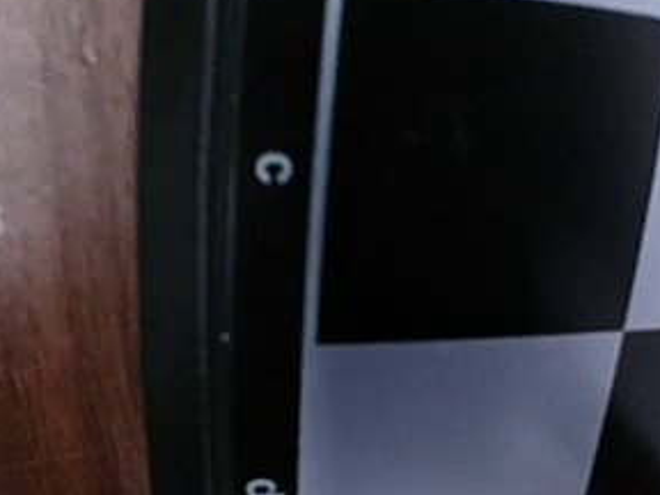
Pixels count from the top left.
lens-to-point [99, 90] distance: 2.9 inches.
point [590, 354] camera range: 2.9 inches.
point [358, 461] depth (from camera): 2.9 inches.
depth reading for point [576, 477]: 3.2 inches.
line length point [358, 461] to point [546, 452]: 0.8 inches.
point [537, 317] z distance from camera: 2.8 inches.
